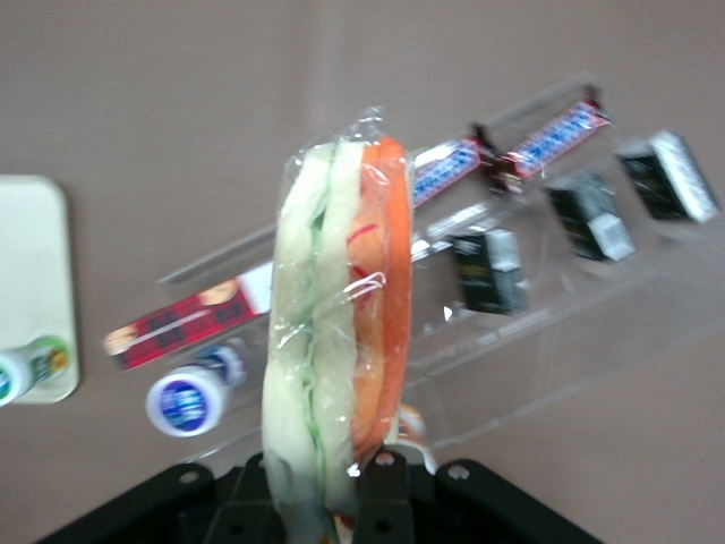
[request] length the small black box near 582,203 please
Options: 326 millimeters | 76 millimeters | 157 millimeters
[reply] 76 millimeters
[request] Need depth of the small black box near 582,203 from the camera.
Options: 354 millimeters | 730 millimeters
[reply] 354 millimeters
